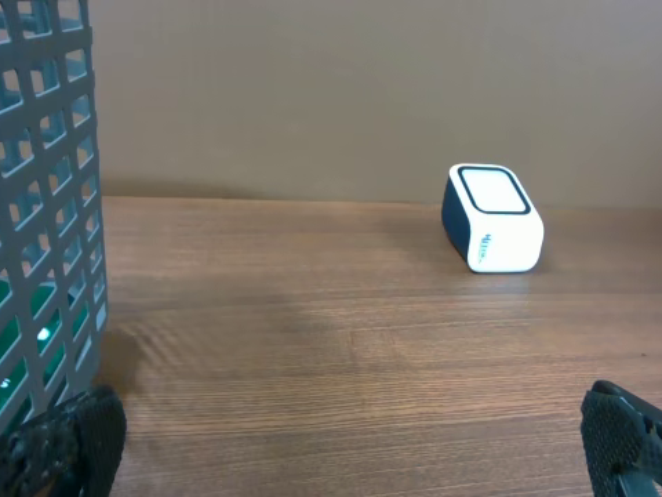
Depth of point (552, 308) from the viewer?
Approx. 438 mm

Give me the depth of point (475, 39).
Approx. 546 mm

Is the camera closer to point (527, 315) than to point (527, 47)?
Yes

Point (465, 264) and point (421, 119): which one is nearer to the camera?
Point (465, 264)

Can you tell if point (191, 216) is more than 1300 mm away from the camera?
No

